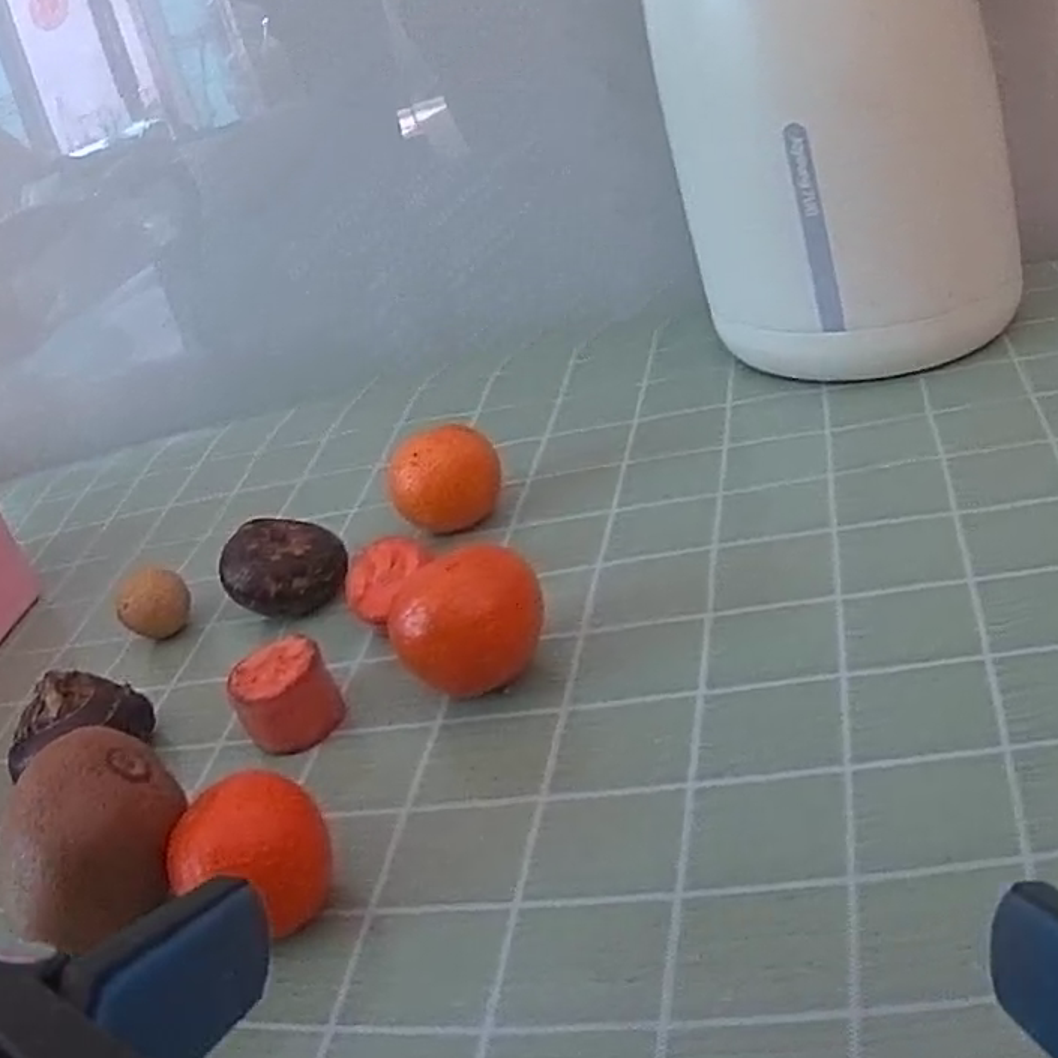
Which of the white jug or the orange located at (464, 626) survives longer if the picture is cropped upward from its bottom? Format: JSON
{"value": "the white jug"}
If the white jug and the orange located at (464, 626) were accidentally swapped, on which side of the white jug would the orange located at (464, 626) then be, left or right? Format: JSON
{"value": "right"}
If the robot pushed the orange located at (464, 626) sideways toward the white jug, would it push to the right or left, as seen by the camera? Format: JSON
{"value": "right"}
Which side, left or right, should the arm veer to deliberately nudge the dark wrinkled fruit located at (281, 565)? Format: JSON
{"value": "left"}
